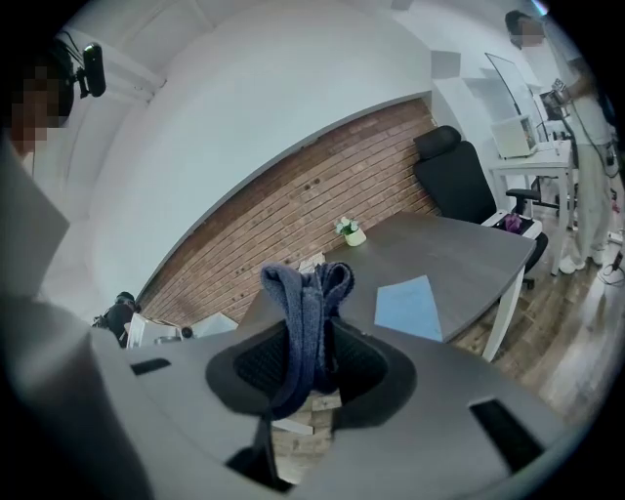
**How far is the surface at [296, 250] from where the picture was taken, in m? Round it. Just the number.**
1.01

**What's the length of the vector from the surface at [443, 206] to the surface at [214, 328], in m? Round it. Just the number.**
1.93

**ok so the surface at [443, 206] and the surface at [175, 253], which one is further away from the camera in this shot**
surface at [175, 253]

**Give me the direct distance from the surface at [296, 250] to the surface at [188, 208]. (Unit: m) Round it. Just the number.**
0.79

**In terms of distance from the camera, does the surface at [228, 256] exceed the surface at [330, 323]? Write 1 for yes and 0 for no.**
1

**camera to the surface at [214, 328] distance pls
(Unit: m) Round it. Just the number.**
1.04

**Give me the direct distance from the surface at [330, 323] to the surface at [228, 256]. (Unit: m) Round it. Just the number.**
1.16

